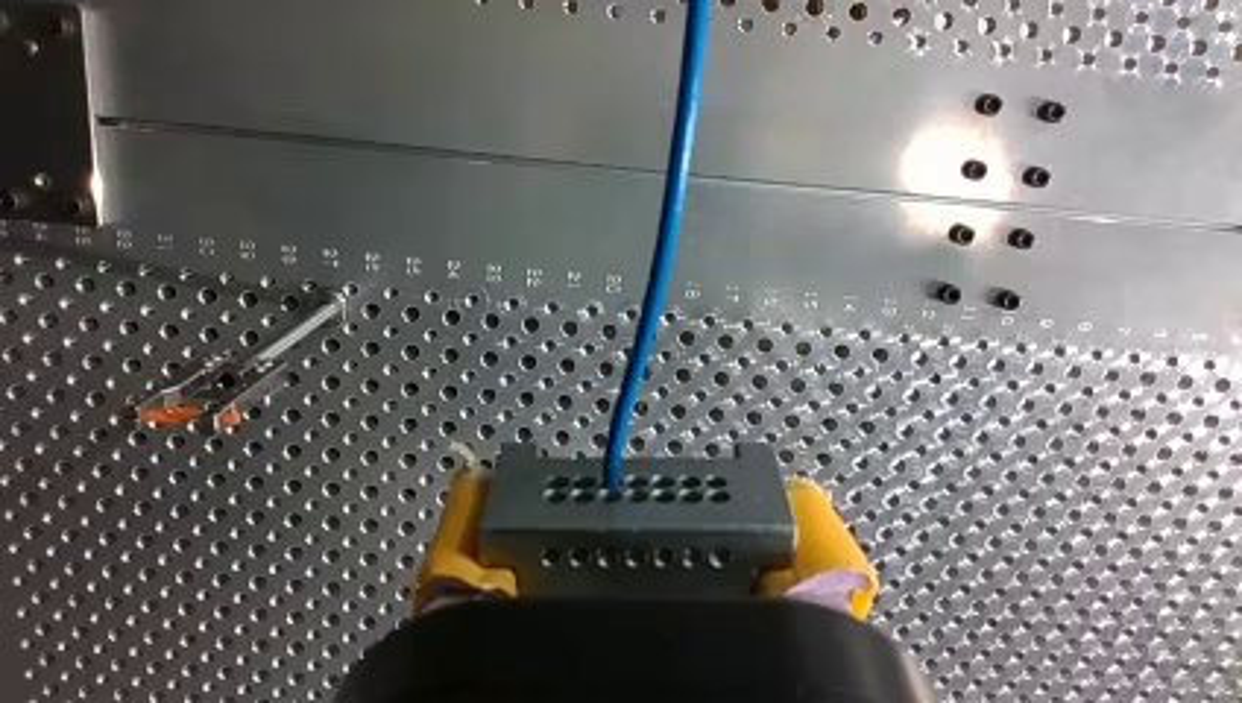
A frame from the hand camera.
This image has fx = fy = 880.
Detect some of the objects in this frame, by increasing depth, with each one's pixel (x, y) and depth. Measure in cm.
metal tool with orange: [218, 391], 32.3 cm
dark metal plate: [45, 115], 40.9 cm

